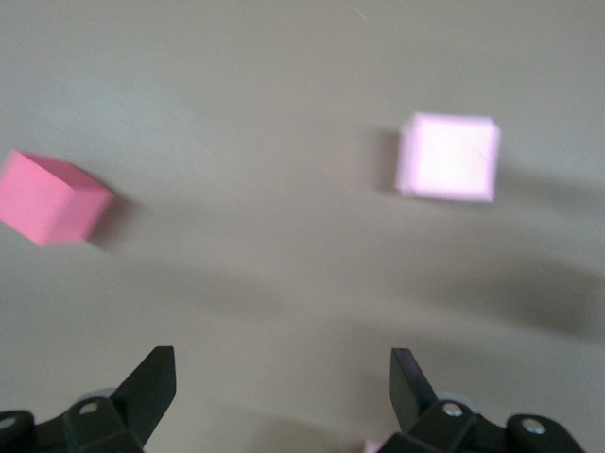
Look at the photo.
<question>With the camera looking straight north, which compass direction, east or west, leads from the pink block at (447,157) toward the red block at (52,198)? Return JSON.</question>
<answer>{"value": "west"}</answer>
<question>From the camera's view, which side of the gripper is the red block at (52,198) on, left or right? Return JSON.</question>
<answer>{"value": "left"}</answer>
